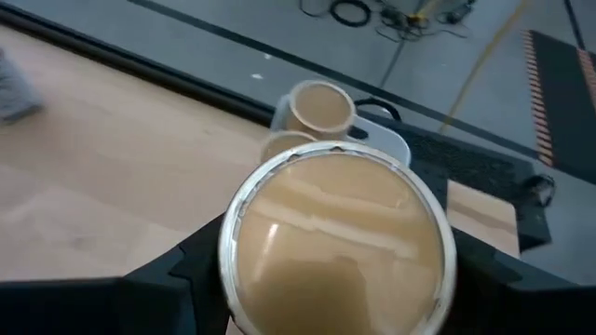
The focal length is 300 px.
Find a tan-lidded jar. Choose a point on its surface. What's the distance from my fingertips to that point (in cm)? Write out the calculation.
Where the fingertips would meet: at (328, 220), depth ~ 10.9 cm
Tan-lidded jar: at (338, 245), depth ~ 7.1 cm
Forward = object depth - fingertip depth = 7.1 - 10.9 = -3.8 cm
Right of the fingertips ~ -0.1 cm
Down from the fingertips ~ -0.1 cm
Distance = sqrt(forward**2 + right**2 + down**2) = sqrt((-3.8)**2 + (-0.1)**2 + (-0.1)**2) = 3.8 cm
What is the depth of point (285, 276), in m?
0.068
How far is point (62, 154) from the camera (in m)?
0.312
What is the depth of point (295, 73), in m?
1.712
